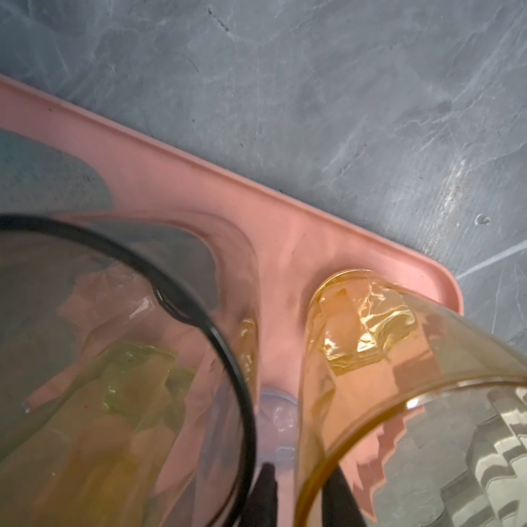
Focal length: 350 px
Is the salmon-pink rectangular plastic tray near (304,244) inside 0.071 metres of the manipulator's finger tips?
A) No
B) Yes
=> A
